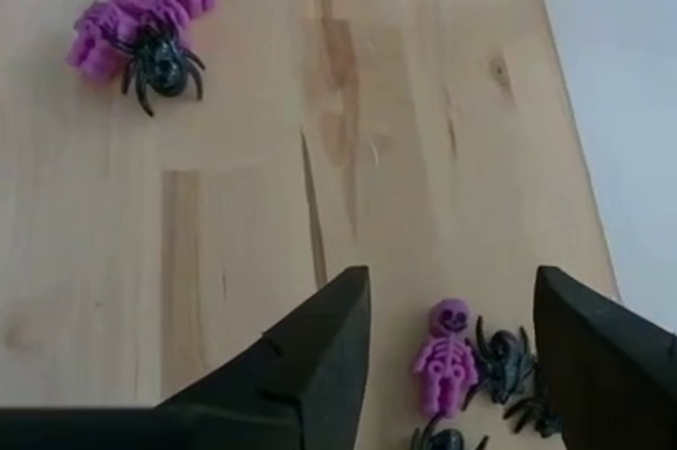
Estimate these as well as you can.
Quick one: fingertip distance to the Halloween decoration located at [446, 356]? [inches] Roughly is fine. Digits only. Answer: 2
